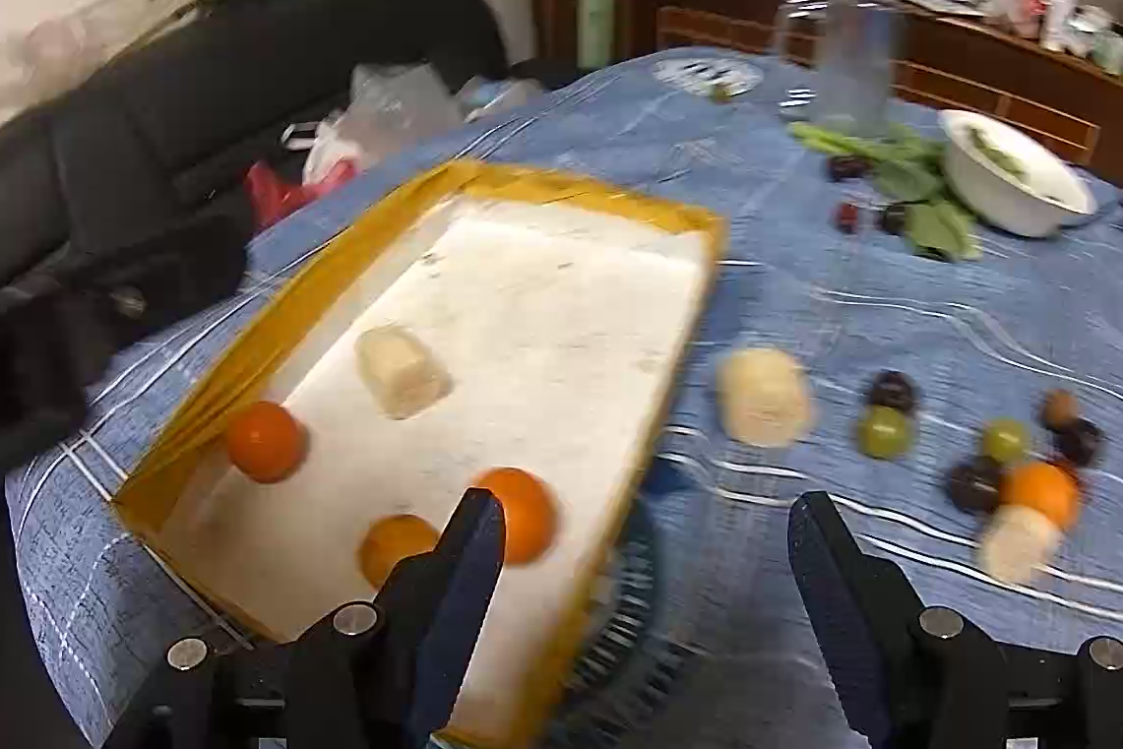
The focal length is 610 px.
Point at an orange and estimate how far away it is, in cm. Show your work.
Location: (524, 497)
Edges: (502, 467), (539, 555)
Span in the image = √((539 − 502)² + (555 − 467)²) = 95 px
Actual span ≈ 3.5 cm
Depth = focal length × actual span / span in the image = 610 × 3.5 / 95 = 22.5 cm
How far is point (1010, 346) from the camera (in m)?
0.315
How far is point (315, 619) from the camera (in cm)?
18.5
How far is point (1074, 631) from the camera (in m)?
0.184
